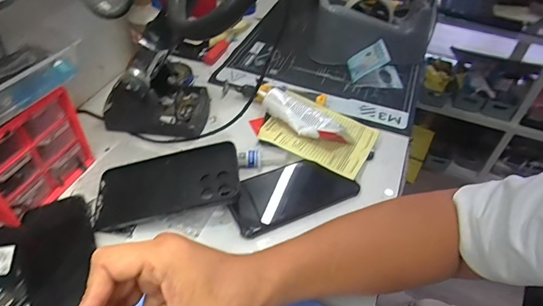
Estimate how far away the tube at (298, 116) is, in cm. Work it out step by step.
Edge pixels: (258, 88), (350, 142)
Real span ≈ 15.6 cm
Span in pixels = sqrt((350 - 258)^2 + (142 - 88)^2) = 107 px
Focal length ≈ 380 px
Depth = focal length * real span / span in pixels = 380 * 15.6 / 107 = 55.4 cm
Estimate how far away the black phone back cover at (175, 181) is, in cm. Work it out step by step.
Edge pixels: (96, 204), (238, 168)
Real span ≈ 17.2 cm
Span in pixels = sqrt((238 - 96)^2 + (204 - 168)^2) = 146 px
Depth = focal length * real span / span in pixels = 380 * 17.2 / 146 = 44.8 cm
